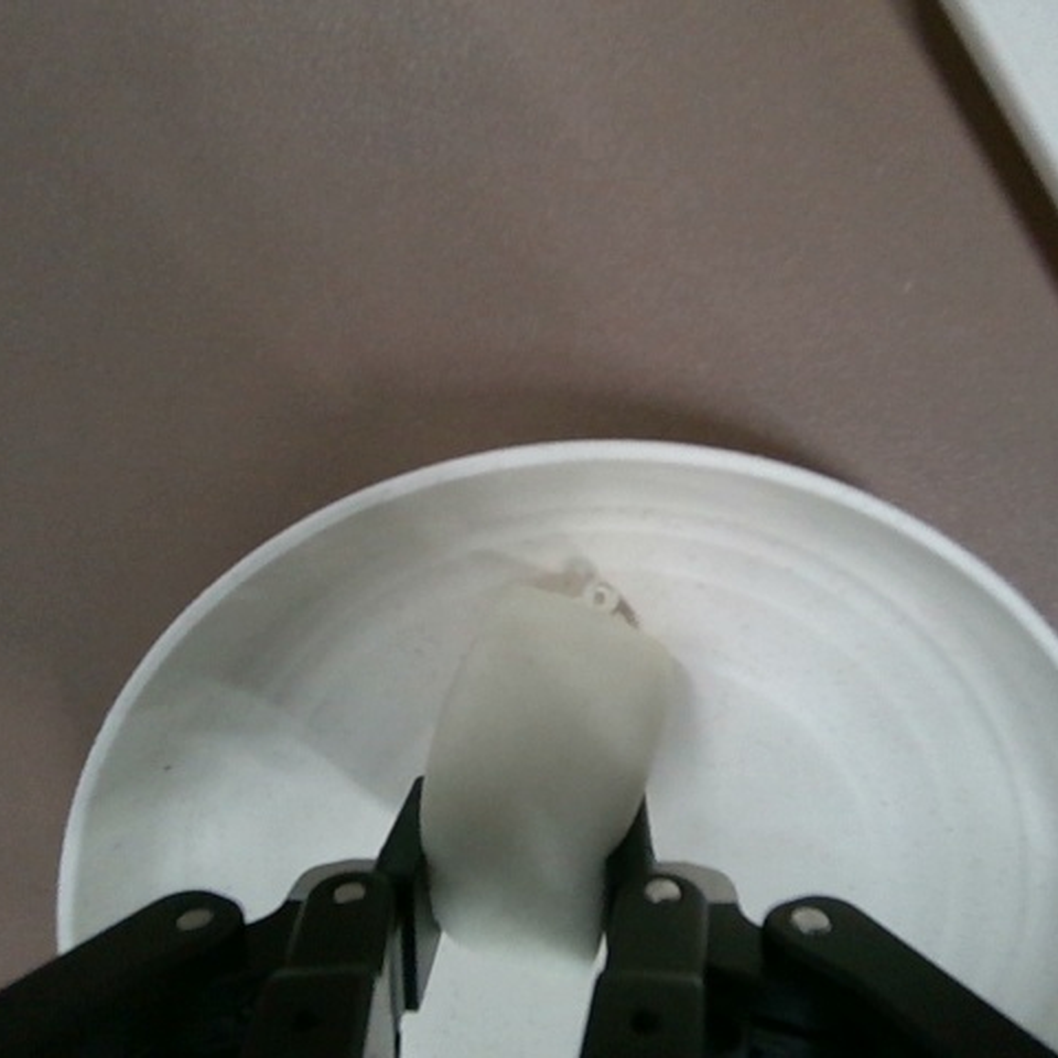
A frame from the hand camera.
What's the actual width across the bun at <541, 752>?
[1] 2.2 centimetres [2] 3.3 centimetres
[2] 3.3 centimetres
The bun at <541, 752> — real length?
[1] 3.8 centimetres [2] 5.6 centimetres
[2] 5.6 centimetres
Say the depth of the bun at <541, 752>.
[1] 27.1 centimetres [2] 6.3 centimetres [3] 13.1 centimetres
[3] 13.1 centimetres
